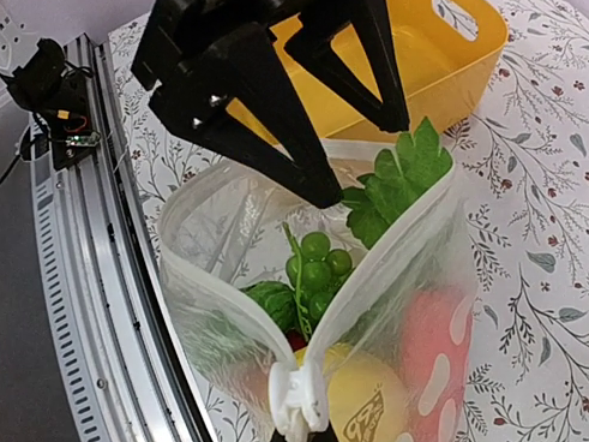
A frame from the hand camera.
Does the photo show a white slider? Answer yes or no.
Yes.
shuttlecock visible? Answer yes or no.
No.
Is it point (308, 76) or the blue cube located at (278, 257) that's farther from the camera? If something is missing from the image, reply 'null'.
null
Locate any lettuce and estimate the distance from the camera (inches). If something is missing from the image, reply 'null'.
(398, 178), 7.7 inches
